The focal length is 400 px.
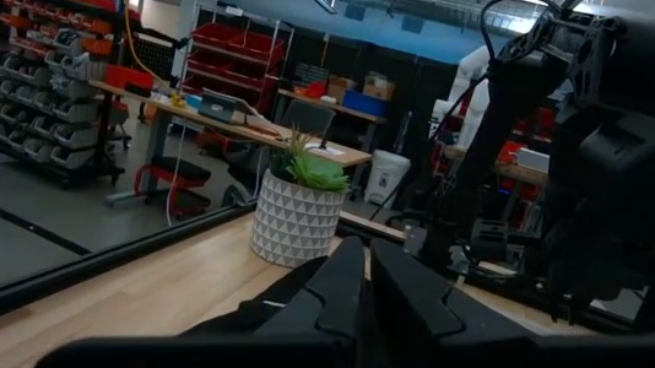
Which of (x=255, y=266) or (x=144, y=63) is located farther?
(x=144, y=63)

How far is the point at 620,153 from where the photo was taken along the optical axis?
26.0 cm

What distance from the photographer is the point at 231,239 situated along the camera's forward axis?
25.71 inches

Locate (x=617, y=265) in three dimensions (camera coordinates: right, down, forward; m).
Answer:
(0.220, 0.062, 0.295)

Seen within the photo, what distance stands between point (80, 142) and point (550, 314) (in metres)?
3.203

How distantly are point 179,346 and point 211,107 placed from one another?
113.20 inches

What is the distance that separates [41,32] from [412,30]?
3.903 metres

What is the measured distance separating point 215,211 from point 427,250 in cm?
40.0

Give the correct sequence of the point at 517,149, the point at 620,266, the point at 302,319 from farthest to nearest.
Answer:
the point at 517,149 > the point at 620,266 > the point at 302,319

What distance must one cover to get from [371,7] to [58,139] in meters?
3.908

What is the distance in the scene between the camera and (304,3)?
5224mm

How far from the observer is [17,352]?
29.6cm

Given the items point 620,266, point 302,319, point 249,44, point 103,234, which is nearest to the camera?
point 302,319

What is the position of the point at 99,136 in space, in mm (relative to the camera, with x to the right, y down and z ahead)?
(-1769, -366, 3091)

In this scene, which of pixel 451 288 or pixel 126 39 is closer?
pixel 451 288

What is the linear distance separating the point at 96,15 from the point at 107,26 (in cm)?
9.7

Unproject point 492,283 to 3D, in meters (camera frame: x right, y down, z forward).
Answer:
(0.314, 0.190, 0.746)

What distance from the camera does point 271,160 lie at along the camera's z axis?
643 mm

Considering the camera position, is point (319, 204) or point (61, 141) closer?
point (319, 204)

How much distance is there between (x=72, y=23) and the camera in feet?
9.501

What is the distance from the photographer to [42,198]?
2.487m

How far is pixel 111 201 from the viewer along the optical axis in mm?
2670

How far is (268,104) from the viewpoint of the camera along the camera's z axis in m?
4.853
